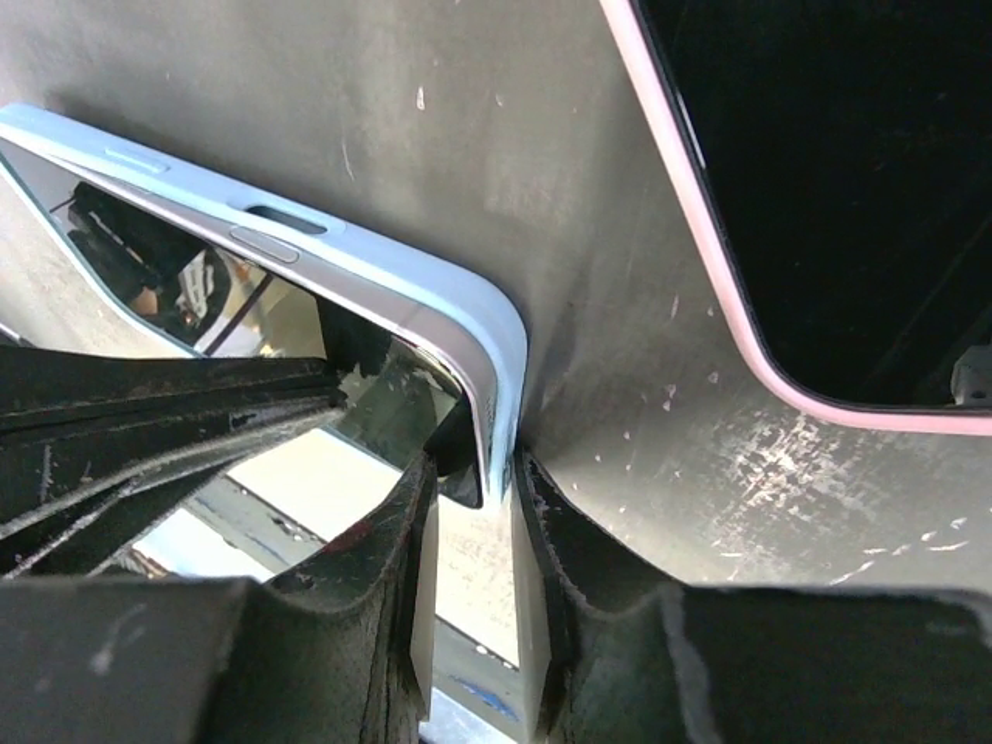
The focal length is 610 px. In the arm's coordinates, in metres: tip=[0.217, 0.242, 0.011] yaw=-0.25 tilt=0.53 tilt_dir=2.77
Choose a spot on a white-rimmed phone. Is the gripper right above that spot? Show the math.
White-rimmed phone: pixel (112, 192)
Going straight down, the gripper lands at: (480, 459)
Gap right in the picture ≈ -0.086 m
Gap up in the picture ≈ 0.052 m
Picture right, in the arm's axes = (cos(yaw), sin(yaw)) = (cos(-0.25), sin(-0.25)) = (0.969, -0.247)
Picture up, in the arm's axes = (-sin(yaw), cos(yaw)) = (0.247, 0.969)
Move = gap right × picture right + gap up × picture up = -0.086 × (0.969, -0.247) + 0.052 × (0.247, 0.969) = (-0.070, 0.072) m
Goal = tip + move = (0.217, 0.242) + (-0.070, 0.072) = (0.147, 0.314) m
Length of the move = √((-0.070)² + 0.072²) = 0.100 m
Lined up (within 0.02 m)? 0.100 ≥ 0.02, so no
